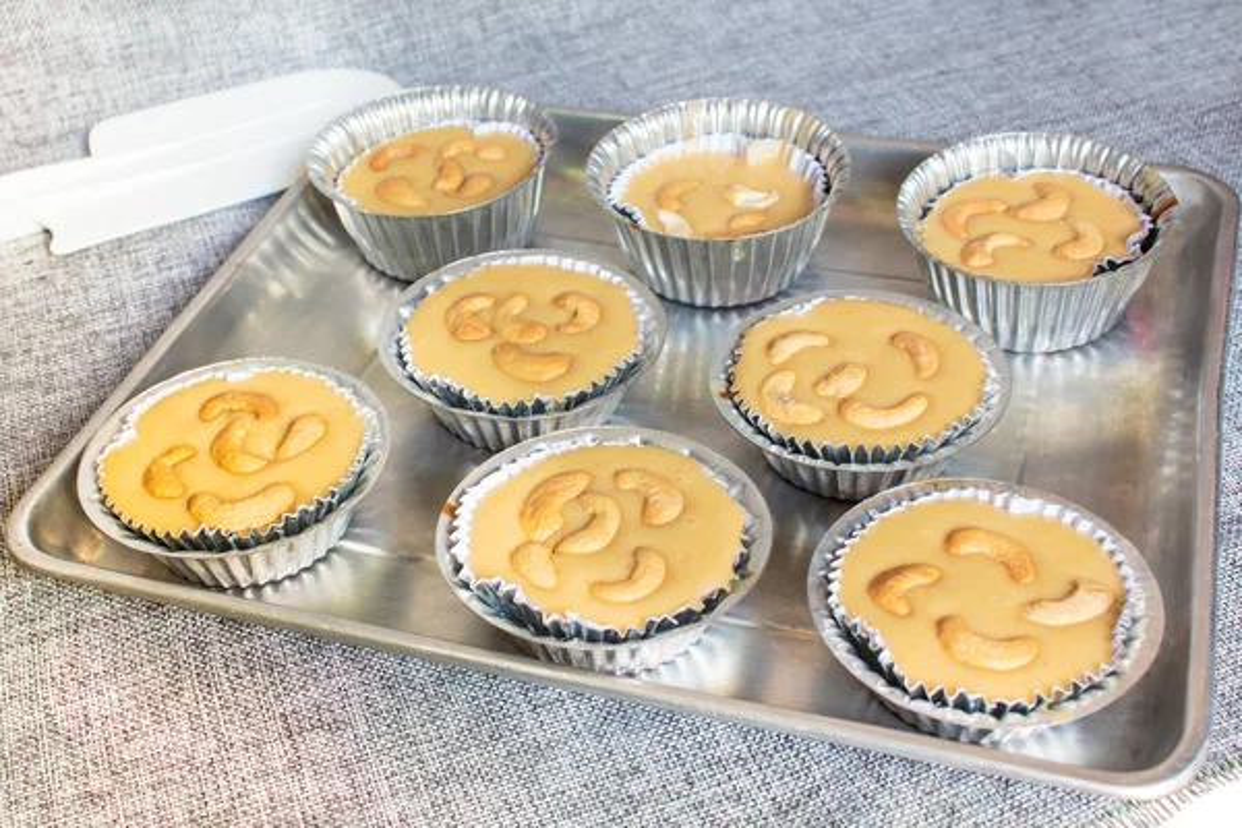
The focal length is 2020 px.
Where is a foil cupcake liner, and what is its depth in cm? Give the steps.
Position in the image: (961, 702)
Opposite edges: (808, 599), (1160, 640)
Apparent span = √((1160 − 808)² + (640 − 599)²) = 354 px
Actual span ≈ 8.0 cm
Distance = focal length × actual span ÷ apparent span = 2020 × 8.0 ÷ 354 = 45.6 cm
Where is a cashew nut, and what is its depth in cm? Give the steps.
Position in the image: (243, 508)
Opposite edges: (191, 514), (292, 501)
Apparent span = √((292 − 191)² + (514 − 501)²) = 102 px
Actual span ≈ 2.5 cm
Distance = focal length × actual span ÷ apparent span = 2020 × 2.5 ÷ 102 = 49.5 cm
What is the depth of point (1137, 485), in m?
0.52
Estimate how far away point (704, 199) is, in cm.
60.8
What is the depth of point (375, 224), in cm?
60.4
